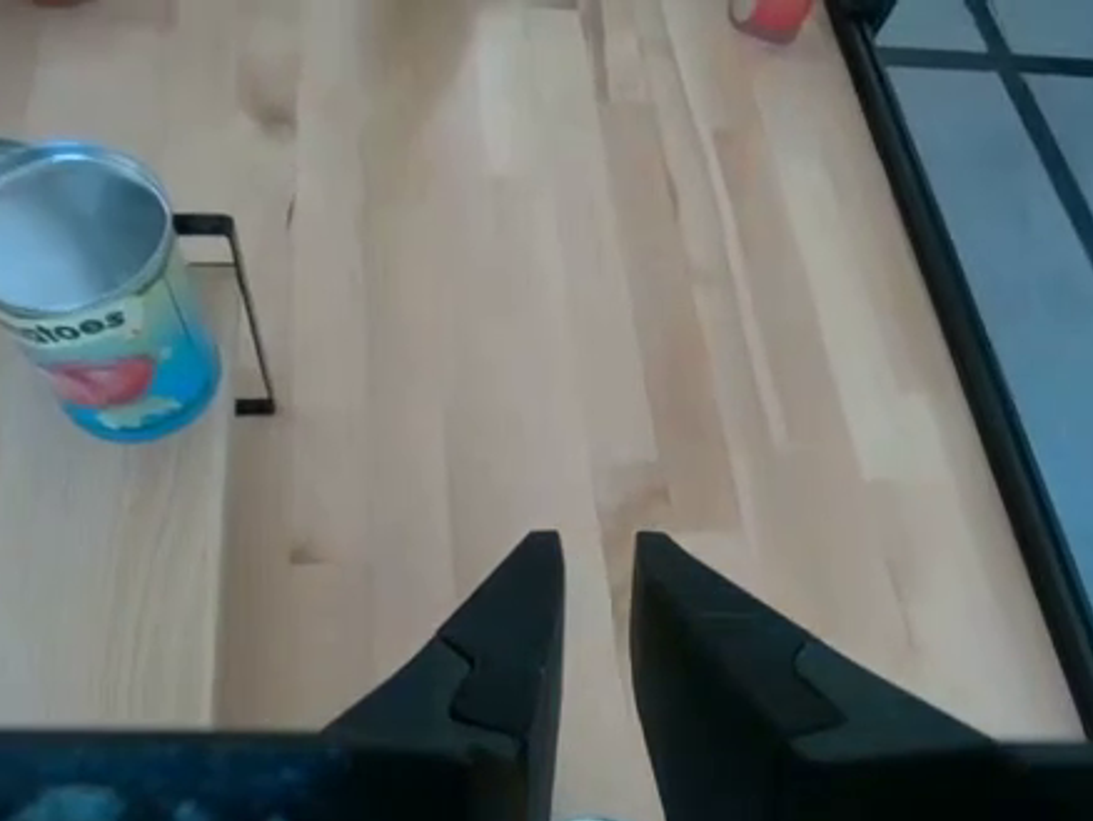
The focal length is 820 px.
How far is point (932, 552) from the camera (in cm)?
53.7
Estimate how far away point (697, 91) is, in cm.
68.5
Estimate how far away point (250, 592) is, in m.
0.463
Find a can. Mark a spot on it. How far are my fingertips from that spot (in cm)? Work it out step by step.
Where the fingertips would meet: at (589, 586), depth ~ 10.9 cm
Can: at (58, 213), depth ~ 26.9 cm
Ahead = object depth - fingertip depth = 26.9 - 10.9 = 16.0 cm
Right of the fingertips ~ -16.0 cm
Down from the fingertips ~ -9.6 cm
Straight-line distance = sqrt(ahead**2 + right**2 + down**2) = sqrt(16.0**2 + (-16.0)**2 + (-9.6)**2) = 24.6 cm
